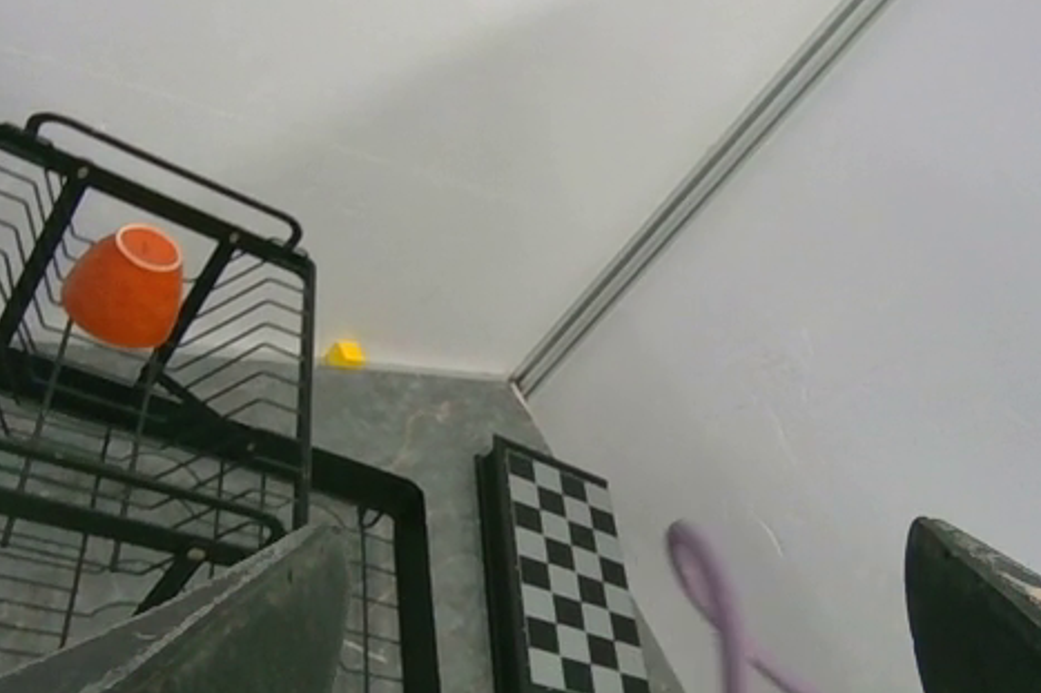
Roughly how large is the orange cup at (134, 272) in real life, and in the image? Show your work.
True size ~ 7.5 cm
Edge pixels: (100, 342), (156, 228)
Size in pixels = sqrt((156 - 100)**2 + (342 - 228)**2) = 127 px
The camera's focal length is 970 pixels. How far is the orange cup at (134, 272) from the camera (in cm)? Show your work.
Distance from the camera = focal length * true size / size in pixels = 970 * 7.5 / 127 = 57.3 cm
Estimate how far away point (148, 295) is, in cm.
56.2
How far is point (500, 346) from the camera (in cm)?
117.4
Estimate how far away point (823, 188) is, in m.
1.002
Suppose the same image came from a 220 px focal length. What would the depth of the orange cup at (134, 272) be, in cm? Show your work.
Distance from the camera = focal length * true size / size in pixels = 220 * 7.5 / 127 = 13.0 cm
